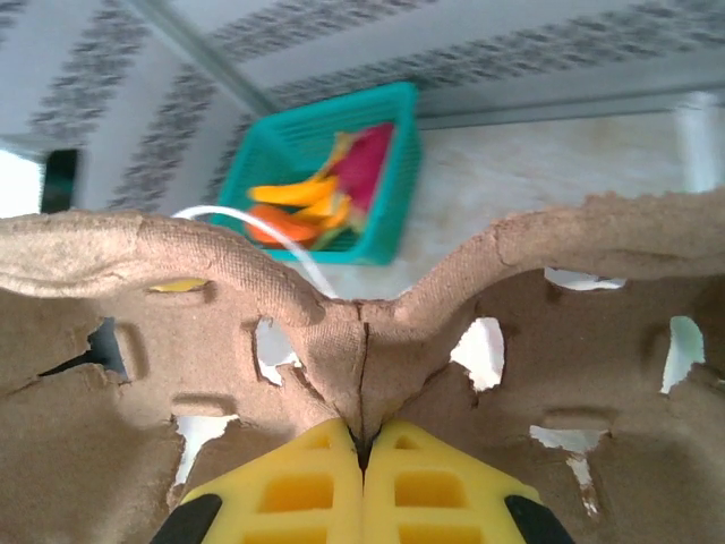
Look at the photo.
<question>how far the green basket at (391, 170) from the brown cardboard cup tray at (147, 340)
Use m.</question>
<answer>0.464m</answer>
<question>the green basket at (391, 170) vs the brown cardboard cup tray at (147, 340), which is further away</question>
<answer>the green basket</answer>
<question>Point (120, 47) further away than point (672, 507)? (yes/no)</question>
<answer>yes</answer>
